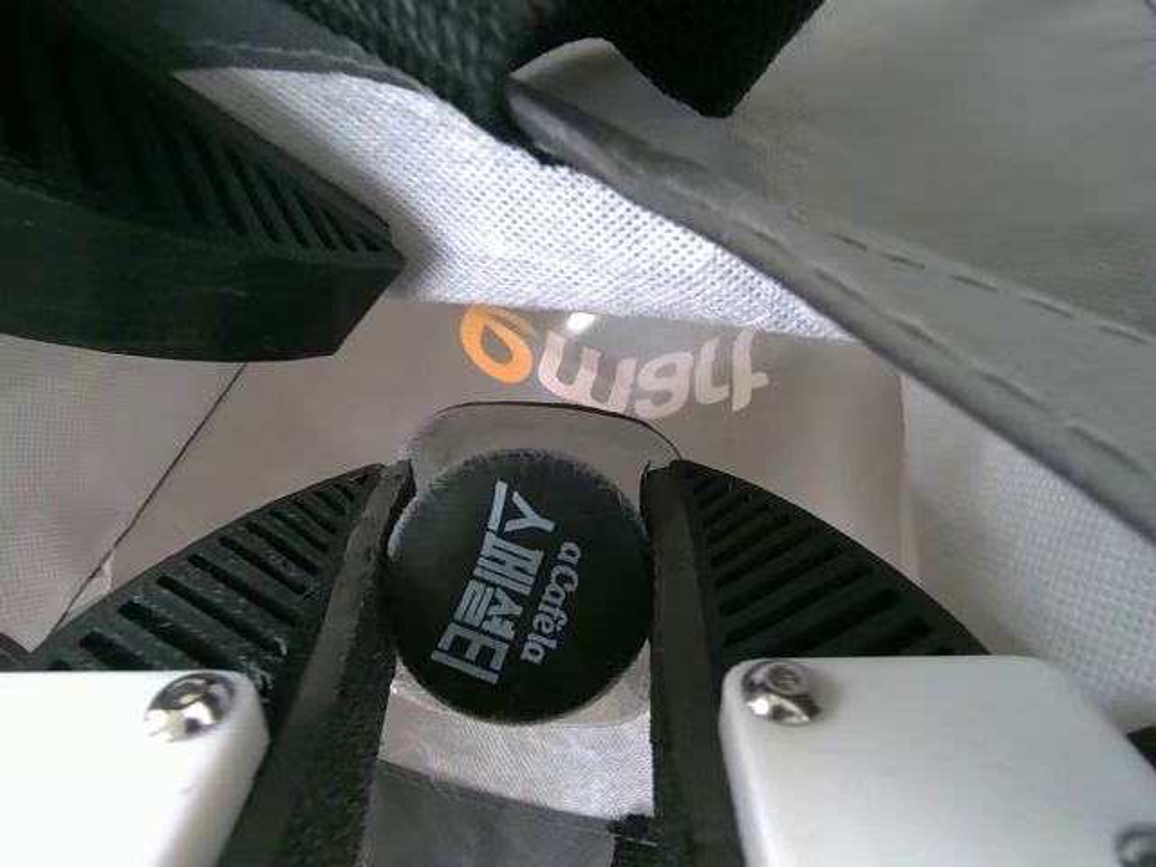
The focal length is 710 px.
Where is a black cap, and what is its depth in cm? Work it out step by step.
Position in the image: (519, 587)
Endpoints: (519, 450), (519, 721)
Size in the image = 721 - 450 = 271 px
Real size ≈ 3.6 cm
Depth = focal length × real size / size in the image = 710 × 3.6 / 271 = 9.4 cm
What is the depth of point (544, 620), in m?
0.094
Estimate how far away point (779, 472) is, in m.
0.252
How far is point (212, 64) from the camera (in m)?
0.090
